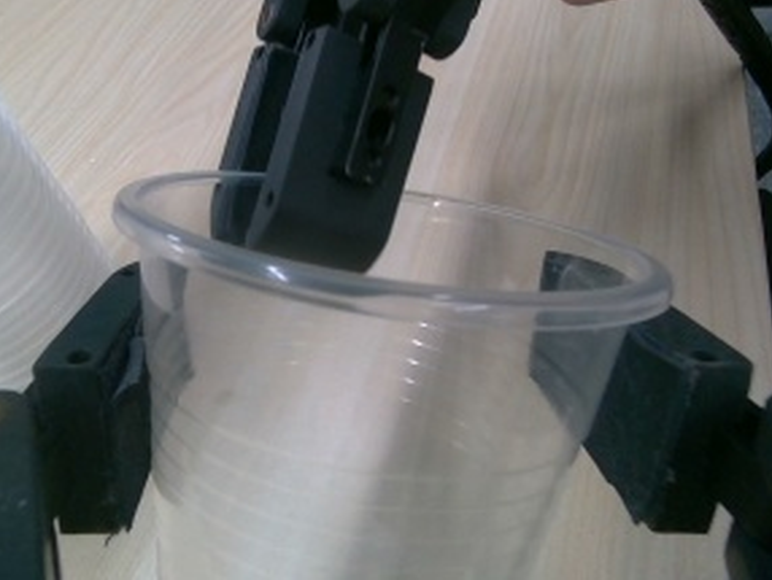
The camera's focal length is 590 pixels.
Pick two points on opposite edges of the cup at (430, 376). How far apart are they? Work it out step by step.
True span: about 5.4 cm
Endpoints: (152, 376), (608, 376)
Span in pixels = 608 - 152 = 456 px
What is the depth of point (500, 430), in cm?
6.3
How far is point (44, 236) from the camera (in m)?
0.171
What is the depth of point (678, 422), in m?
0.068
